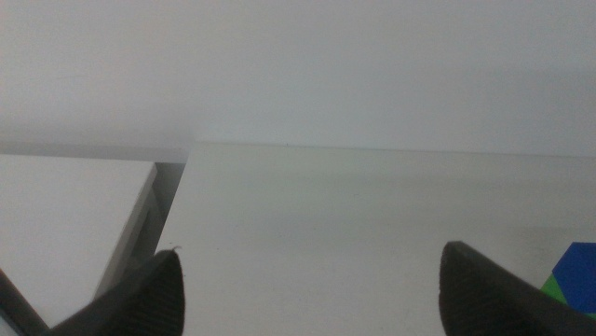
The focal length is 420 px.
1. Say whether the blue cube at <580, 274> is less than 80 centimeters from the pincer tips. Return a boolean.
True
